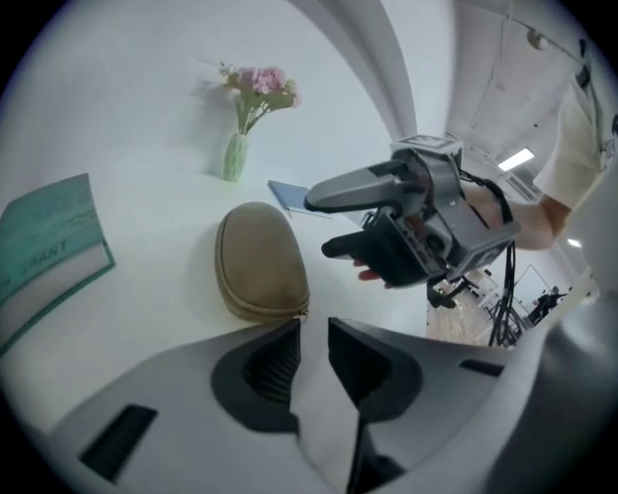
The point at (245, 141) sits 32.3 cm from the camera.
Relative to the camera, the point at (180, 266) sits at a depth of 13.6 cm.
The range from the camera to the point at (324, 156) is 63.9 cm.
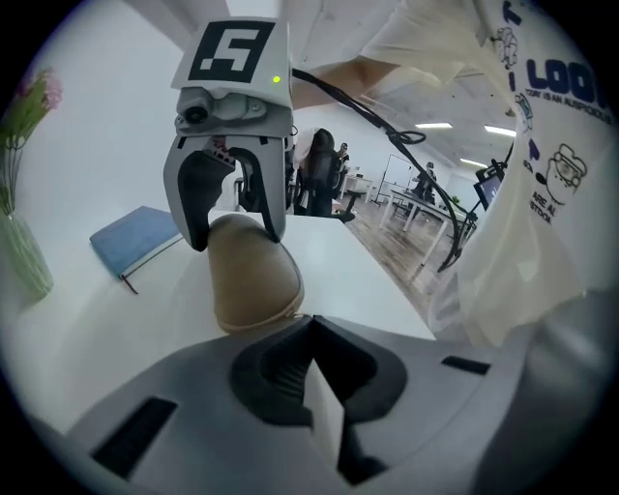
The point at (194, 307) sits 11.6 cm from the camera.
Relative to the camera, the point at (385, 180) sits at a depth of 409.5 cm.
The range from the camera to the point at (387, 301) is 16.6 cm.
